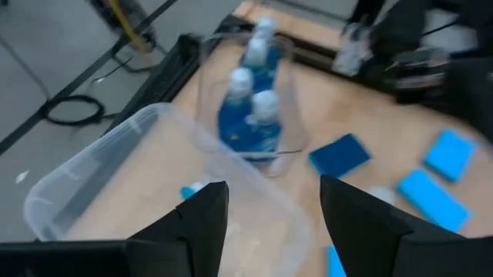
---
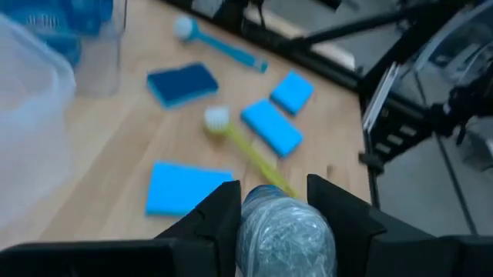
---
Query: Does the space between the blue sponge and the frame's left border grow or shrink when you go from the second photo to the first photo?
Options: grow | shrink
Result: grow
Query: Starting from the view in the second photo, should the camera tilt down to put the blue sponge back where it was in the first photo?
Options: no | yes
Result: no
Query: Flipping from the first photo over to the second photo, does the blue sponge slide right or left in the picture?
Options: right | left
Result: left
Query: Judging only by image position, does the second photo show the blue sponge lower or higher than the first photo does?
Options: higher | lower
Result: higher
